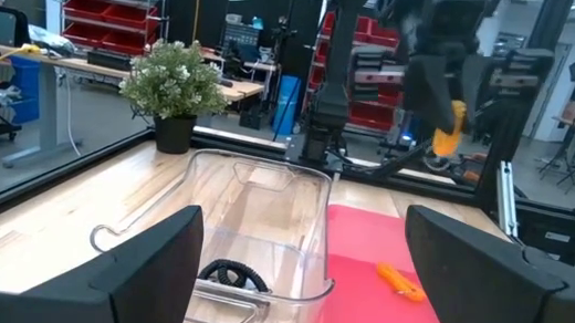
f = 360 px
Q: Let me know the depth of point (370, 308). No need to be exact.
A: 15 inches
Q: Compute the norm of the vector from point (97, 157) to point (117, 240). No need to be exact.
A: 10 inches
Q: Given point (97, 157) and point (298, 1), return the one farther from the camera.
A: Point (298, 1)
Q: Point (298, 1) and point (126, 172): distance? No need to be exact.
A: 138 inches
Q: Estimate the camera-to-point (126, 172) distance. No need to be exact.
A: 24 inches
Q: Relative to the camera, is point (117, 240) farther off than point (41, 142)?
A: No
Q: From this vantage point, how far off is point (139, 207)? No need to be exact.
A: 20 inches
